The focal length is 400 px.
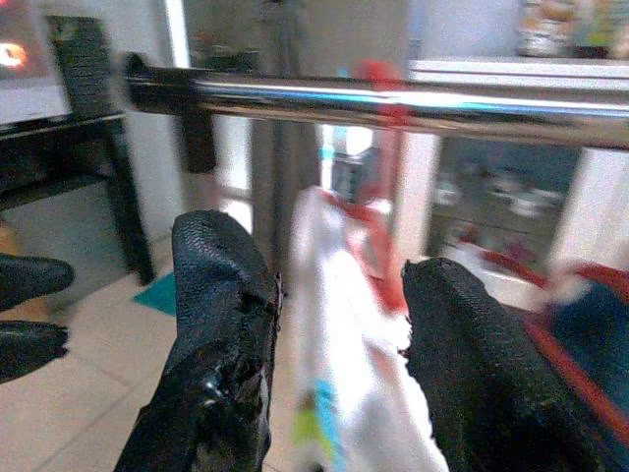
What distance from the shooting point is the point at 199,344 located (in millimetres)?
63

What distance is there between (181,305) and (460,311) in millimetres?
55

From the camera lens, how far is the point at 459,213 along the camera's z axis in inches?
33.47

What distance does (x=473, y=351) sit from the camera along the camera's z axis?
0.217 ft

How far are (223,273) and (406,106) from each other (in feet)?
0.41

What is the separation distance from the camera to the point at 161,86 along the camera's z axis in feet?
0.69

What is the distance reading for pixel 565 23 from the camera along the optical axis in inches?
32.34

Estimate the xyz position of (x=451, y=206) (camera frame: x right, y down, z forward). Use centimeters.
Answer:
(29.5, -5.3, 84.5)

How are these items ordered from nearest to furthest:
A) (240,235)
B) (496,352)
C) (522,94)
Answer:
(496,352)
(240,235)
(522,94)

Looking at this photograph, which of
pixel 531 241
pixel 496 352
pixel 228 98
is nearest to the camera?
pixel 496 352

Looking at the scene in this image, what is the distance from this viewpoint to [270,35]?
3.367ft

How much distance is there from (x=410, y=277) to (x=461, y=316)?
0.03m

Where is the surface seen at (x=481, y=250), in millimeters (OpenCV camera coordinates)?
(352, 40, 829)

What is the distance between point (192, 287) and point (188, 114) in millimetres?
157

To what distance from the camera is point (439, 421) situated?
7.6cm

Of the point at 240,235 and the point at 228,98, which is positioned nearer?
the point at 240,235

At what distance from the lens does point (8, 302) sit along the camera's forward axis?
20.8cm

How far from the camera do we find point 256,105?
19.8 cm

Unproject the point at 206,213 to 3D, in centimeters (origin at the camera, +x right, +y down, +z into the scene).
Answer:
(-2.3, -0.4, 8.7)

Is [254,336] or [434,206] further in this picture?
[434,206]

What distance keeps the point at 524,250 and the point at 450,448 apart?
0.84 metres

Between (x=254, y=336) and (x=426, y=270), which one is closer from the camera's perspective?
(x=254, y=336)
